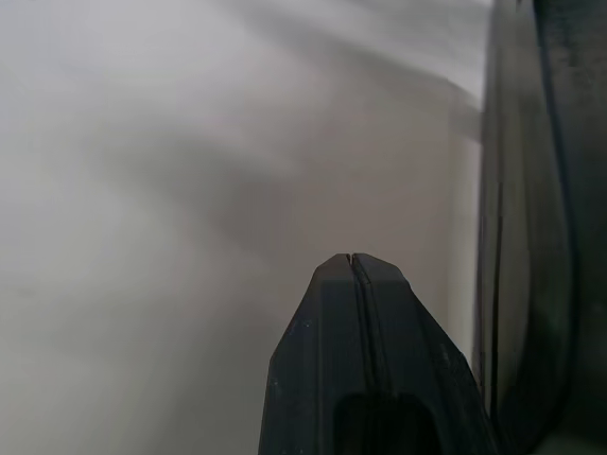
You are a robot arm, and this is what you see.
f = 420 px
Is it the case that pixel x=364, y=79 lies farther from the camera than pixel x=258, y=151? Format: JSON
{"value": true}
What is the Euclidean distance between pixel x=258, y=151 and pixel x=364, y=79 in centimeters? Format: JSON
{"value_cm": 7.8}
Pixel x=228, y=185 — depth in centimeters? Format: JSON
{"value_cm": 16.0}
distance camera pixel x=258, y=133
Answer in centimeters. Format: JSON
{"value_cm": 17.8}
Roughly how far is pixel x=189, y=184 from pixel x=310, y=308 in the actual scene in centimeters? Format: JSON
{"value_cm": 10.0}
I want to know how far pixel x=189, y=184 is from the camera. Answer in centimeters. Format: JSON
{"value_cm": 15.6}
Looking at this photo, what's the depth of pixel x=284, y=162 in centimeters? Format: JSON
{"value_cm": 17.1}
Estimate how far from the lens pixel x=310, y=308 is. Answer in centimeters. Format: JSON
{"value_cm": 7.1}
